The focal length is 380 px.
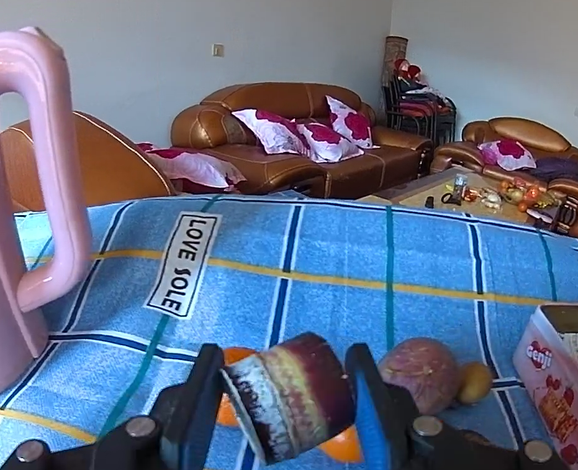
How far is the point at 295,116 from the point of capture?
2.70m

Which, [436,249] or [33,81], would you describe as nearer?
[33,81]

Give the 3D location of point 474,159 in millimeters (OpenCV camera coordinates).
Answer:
(1589, -667, 2959)

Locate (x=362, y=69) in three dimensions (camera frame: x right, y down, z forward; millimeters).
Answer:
(782, -1771, 3753)

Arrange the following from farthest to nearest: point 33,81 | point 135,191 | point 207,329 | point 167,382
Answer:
point 135,191
point 207,329
point 167,382
point 33,81

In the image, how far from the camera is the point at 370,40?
148.12 inches

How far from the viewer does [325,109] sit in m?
2.96

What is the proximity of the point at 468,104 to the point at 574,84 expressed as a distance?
4.218ft

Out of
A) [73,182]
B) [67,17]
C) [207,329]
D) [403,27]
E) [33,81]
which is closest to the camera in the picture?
[33,81]

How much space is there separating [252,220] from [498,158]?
10.685ft

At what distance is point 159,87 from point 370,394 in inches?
96.83

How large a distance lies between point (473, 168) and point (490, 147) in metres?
0.36

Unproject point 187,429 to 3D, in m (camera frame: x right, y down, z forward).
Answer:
(-0.022, 0.042, 0.072)

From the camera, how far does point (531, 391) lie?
202 mm

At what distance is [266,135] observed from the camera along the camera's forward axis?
2.16 m

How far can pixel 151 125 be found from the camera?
2231 millimetres

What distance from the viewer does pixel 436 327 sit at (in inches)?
10.09

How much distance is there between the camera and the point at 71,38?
163.7 cm

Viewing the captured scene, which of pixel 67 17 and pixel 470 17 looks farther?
pixel 470 17

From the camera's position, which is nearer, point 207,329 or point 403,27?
point 207,329

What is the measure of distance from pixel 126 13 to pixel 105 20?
14.5 centimetres

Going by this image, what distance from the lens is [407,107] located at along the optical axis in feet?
11.78

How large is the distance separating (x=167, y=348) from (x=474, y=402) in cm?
19.7
